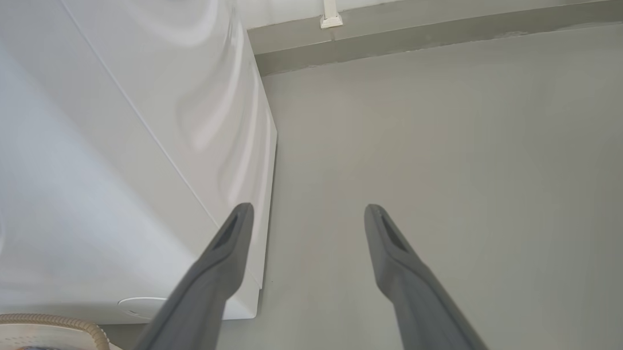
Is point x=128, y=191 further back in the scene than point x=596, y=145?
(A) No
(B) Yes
A
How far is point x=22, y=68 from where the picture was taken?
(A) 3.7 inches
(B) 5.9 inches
A
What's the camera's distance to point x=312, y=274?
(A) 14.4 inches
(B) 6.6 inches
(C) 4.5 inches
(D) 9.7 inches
A
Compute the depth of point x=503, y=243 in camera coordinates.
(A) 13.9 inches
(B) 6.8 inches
A
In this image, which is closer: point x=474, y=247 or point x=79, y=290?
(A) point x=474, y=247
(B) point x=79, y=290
B
